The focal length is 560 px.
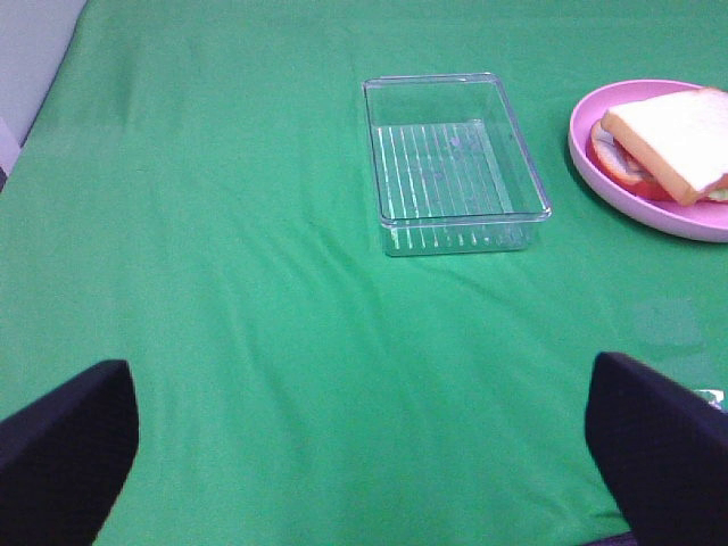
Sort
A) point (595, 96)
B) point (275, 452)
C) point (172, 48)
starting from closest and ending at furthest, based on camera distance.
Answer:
point (275, 452) → point (595, 96) → point (172, 48)

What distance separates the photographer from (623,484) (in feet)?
0.355

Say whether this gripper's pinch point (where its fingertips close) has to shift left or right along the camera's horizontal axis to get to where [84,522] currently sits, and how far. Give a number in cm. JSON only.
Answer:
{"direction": "left", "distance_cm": 4.9}

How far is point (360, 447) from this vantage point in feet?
1.194

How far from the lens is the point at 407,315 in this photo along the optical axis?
42.8cm

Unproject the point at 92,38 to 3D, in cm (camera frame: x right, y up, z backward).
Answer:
(-31.9, 24.9, -67.2)

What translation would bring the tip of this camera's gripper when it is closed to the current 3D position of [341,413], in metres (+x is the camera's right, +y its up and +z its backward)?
(-0.013, -0.079, -0.257)

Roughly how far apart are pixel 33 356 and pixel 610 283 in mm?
436

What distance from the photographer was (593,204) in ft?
1.663

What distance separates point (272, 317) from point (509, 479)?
0.649 ft

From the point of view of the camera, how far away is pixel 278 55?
2.151ft

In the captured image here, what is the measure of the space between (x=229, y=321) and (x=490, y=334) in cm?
19.6

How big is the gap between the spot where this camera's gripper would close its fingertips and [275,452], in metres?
0.266

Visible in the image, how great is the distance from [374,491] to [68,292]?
0.276 m

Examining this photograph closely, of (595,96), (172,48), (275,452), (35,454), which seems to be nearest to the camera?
(35,454)

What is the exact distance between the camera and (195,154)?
21.40 inches

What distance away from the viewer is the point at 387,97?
21.93 inches

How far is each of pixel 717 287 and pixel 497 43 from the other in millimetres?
378

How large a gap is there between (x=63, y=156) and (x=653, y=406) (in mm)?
565

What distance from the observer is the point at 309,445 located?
36.5 centimetres

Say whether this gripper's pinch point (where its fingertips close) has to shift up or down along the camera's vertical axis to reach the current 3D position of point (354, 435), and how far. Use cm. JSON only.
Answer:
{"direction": "down", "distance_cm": 9.1}

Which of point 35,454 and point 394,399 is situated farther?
point 394,399

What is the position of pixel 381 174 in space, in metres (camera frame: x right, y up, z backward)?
(0.019, 0.069, -0.528)

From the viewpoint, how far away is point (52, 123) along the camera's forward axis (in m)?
0.569

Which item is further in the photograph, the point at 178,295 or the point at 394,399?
the point at 178,295

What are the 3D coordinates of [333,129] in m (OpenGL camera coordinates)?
(-0.028, 0.121, -0.572)

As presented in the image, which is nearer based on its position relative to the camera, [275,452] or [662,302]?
[275,452]
